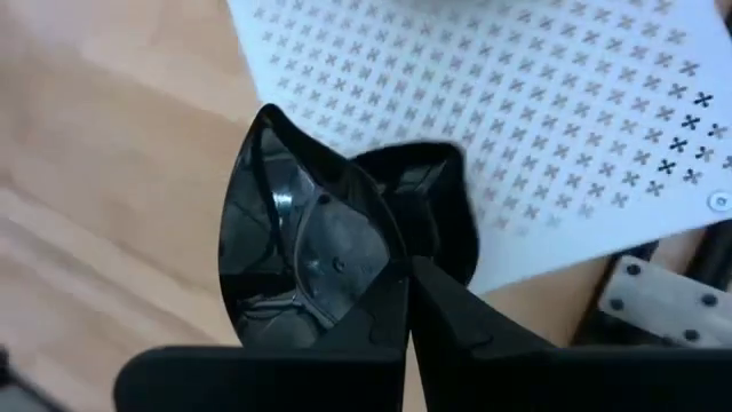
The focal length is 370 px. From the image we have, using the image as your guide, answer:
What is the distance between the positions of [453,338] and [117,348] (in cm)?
50.1

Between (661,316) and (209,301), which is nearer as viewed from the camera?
(661,316)

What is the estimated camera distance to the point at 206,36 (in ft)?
1.338

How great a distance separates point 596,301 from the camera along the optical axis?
0.315m

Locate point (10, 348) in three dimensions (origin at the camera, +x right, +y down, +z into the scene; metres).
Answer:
(-0.452, 0.176, 0.465)

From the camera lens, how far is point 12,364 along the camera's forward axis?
1.525ft

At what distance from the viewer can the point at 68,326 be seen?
44.7 cm

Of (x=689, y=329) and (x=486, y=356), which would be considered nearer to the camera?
(x=486, y=356)

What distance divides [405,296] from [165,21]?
479 millimetres

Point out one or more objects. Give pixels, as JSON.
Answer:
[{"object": "glossy black mini plate", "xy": [304, 247]}]

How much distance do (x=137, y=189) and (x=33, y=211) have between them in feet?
0.517

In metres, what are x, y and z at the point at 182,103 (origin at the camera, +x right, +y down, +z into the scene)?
(-0.209, -0.119, 0.414)

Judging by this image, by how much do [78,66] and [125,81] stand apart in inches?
2.86

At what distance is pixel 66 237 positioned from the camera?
1.469 feet

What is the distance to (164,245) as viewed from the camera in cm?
41.8

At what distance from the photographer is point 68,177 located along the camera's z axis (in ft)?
1.469

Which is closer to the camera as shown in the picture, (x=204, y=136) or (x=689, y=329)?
(x=689, y=329)

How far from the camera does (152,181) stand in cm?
42.1
